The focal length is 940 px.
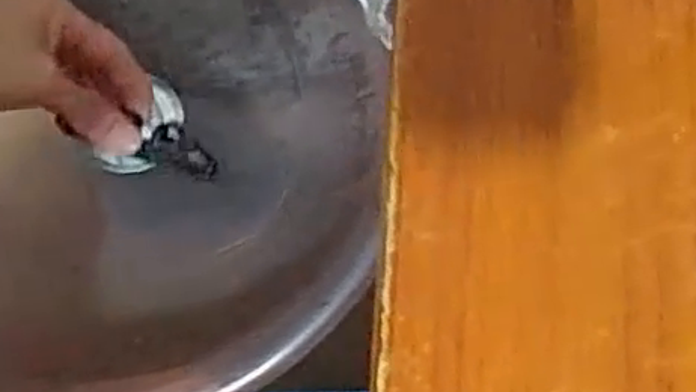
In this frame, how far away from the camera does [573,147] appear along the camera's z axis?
0.25 metres

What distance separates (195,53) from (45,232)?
15.5 centimetres

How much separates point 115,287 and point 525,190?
0.41m

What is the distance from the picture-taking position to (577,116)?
0.25 m

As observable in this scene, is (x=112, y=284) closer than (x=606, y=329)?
No

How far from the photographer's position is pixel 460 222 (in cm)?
24.0

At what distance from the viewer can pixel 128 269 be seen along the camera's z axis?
611 mm

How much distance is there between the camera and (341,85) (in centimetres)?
58.5

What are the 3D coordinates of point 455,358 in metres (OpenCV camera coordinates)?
(0.026, 0.040, 0.227)

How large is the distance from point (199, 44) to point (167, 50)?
0.02 m

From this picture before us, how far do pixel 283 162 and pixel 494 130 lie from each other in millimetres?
360

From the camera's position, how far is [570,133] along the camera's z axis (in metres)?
0.25

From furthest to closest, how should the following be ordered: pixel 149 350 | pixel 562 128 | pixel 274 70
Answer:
pixel 274 70 → pixel 149 350 → pixel 562 128

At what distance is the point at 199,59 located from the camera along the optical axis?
0.61 meters

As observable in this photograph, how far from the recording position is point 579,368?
22.4 cm

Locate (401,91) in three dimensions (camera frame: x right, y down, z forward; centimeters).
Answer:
(1.5, -2.8, 25.5)

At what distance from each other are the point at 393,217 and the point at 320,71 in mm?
358

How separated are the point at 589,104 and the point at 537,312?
60 mm

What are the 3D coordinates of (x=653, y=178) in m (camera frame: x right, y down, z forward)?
(0.080, -0.005, 0.242)

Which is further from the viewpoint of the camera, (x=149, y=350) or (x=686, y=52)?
(x=149, y=350)

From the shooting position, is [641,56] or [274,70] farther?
[274,70]

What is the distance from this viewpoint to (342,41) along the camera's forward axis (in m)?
0.58

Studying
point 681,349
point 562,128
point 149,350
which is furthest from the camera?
point 149,350
